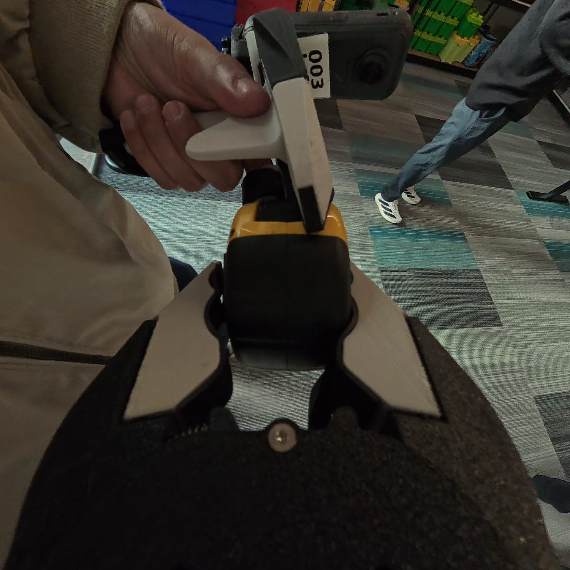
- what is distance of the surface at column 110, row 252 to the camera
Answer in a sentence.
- It's roughly 202mm from the lens.
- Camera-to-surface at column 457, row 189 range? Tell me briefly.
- 2262mm or so.
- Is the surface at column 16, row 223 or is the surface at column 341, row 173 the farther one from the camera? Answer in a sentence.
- The surface at column 341, row 173 lies farther out.
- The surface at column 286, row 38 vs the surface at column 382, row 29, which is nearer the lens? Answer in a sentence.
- The surface at column 286, row 38 is the nearer one.
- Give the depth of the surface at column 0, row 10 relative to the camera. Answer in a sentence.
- The camera is 127mm from the surface at column 0, row 10.
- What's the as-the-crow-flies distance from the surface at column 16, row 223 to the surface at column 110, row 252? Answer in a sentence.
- I'd say 65mm.
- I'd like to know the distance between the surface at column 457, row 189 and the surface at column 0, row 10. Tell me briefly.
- Somewhere around 2880mm.
